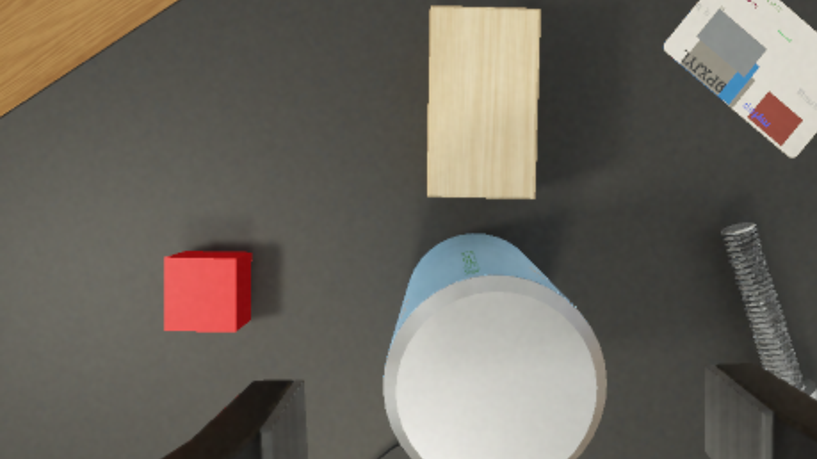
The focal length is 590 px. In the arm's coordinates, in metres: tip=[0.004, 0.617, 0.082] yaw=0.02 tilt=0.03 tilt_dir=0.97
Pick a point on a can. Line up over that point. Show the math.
Can: at (492, 370)
Where the gripper would land: (490, 356)
Offset right in the picture ≈ 0.000 m
Offset up in the picture ≈ -0.004 m
Picture right, in the arm's axes = (cos(yaw), sin(yaw)) = (cos(0.02), sin(0.02)) = (1.000, 0.020)
Picture up, in the arm's axes = (-sin(yaw), cos(yaw)) = (-0.020, 1.000)
Move = offset right × picture right + offset up × picture up = 0.000 × (1.000, 0.020) + (-0.004) × (-0.020, 1.000) = (0.000, -0.004) m
New position = tip + move = (0.004, 0.617) + (0.000, -0.004) = (0.004, 0.613) m
Distance to move = √(0.000² + (-0.004)²) = 0.004 m
Lined up before moving (within 0.02 m)? 0.004 < 0.02, so yes
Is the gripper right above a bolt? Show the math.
Bolt: at (764, 306)
Where the gripper would land: (490, 356)
Offset right in the picture ≈ 0.137 m
Offset up in the picture ≈ -0.016 m, ignoring height (the point only appears above the landing spot because of the viewpoint)
Picture right, in the arm's axes = (cos(yaw), sin(yaw)) = (cos(0.02), sin(0.02)) = (1.000, 0.020)
Picture up, in the arm's axes = (-sin(yaw), cos(yaw)) = (-0.020, 1.000)
Move = offset right × picture right + offset up × picture up = 0.137 × (1.000, 0.020) + (-0.016) × (-0.020, 1.000) = (0.137, -0.013) m
New position = tip + move = (0.004, 0.617) + (0.137, -0.013) = (0.141, 0.604) m
Distance to move = √(0.137² + (-0.013)²) = 0.138 m
Lined up (within 0.02 m)? 0.138 ≥ 0.02, so no
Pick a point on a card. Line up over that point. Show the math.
Card: at (762, 59)
Where the gripper would land: (490, 356)
Offset right in the picture ≈ 0.146 m
Offset up in the picture ≈ 0.101 m
Picture right, in the arm's axes = (cos(yaw), sin(yaw)) = (cos(0.02), sin(0.02)) = (1.000, 0.020)
Picture up, in the arm's axes = (-sin(yaw), cos(yaw)) = (-0.020, 1.000)
Move = offset right × picture right + offset up × picture up = 0.146 × (1.000, 0.020) + 0.101 × (-0.020, 1.000) = (0.144, 0.104) m
New position = tip + move = (0.004, 0.617) + (0.144, 0.104) = (0.148, 0.721) m
Distance to move = √(0.144² + 0.104²) = 0.178 m
Lined up before moving (within 0.02 m)? 0.178 ≥ 0.02, so no
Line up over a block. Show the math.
Block: at (483, 102)
Where the gripper would land: (490, 356)
Offset right in the picture ≈ 0.005 m
Offset up in the picture ≈ 0.080 m
Picture right, in the arm's axes = (cos(yaw), sin(yaw)) = (cos(0.02), sin(0.02)) = (1.000, 0.020)
Picture up, in the arm's axes = (-sin(yaw), cos(yaw)) = (-0.020, 1.000)
Move = offset right × picture right + offset up × picture up = 0.005 × (1.000, 0.020) + 0.080 × (-0.020, 1.000) = (0.003, 0.080) m
New position = tip + move = (0.004, 0.617) + (0.003, 0.080) = (0.007, 0.697) m
Distance to move = √(0.003² + 0.080²) = 0.080 m
Lined up before moving (within 0.02 m)? 0.080 ≥ 0.02, so no
